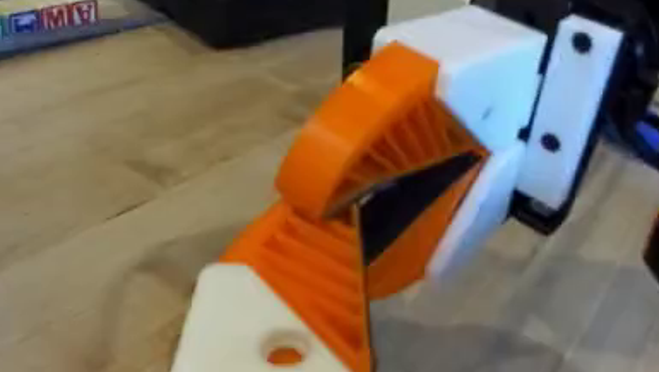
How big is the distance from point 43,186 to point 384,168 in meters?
0.345

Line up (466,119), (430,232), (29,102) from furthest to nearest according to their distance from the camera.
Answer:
(29,102), (430,232), (466,119)

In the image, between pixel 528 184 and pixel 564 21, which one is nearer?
pixel 564 21

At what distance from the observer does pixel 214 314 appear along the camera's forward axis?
123 mm

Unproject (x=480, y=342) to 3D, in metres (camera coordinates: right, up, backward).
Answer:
(0.094, -0.097, -0.382)

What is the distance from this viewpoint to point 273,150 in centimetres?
51.4

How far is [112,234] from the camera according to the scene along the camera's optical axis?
402 mm

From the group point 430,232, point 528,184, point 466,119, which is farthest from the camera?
point 528,184

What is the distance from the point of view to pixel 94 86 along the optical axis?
1.778ft

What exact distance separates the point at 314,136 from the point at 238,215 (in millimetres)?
309

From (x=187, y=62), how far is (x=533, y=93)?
1.504 ft

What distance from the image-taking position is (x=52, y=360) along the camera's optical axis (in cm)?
32.0

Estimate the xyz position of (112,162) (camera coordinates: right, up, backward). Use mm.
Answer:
(-157, 17, -462)

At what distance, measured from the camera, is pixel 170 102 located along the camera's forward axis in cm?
54.4

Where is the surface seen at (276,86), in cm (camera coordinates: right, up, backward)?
(-5.0, 9.5, -60.4)

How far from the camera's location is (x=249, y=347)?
0.115 m

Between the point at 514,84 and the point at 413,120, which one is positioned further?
the point at 514,84

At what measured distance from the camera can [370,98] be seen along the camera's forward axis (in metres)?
0.145

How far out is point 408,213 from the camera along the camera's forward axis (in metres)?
0.196

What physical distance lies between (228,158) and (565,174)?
321 millimetres

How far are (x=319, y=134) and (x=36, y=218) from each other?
1.052 ft

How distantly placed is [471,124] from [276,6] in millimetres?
520

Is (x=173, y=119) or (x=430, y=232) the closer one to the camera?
(x=430, y=232)
